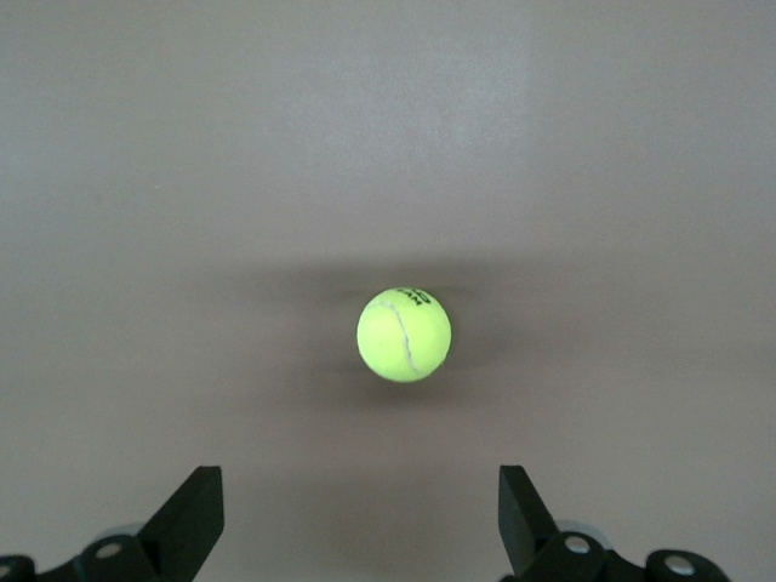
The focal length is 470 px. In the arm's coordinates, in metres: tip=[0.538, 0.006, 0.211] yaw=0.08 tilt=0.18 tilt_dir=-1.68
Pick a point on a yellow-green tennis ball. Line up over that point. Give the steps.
Yellow-green tennis ball: at (403, 334)
Spot straight below the gripper: (383, 329)
Error right in the picture ≈ 0.013 m
Error up in the picture ≈ -0.002 m
Picture right, in the arm's axes = (cos(yaw), sin(yaw)) = (cos(0.08), sin(0.08)) = (0.997, 0.080)
Picture up, in the arm's axes = (-sin(yaw), cos(yaw)) = (-0.080, 0.997)
Move = error right × picture right + error up × picture up = 0.013 × (0.997, 0.080) + (-0.002) × (-0.080, 0.997) = (0.013, -0.001) m
Target = tip + move = (0.538, 0.006) + (0.013, -0.001) = (0.551, 0.005) m
Length of the move = √(0.013² + (-0.001)²) = 0.013 m
Lined up already (within 0.02 m)? 0.013 < 0.02, so yes
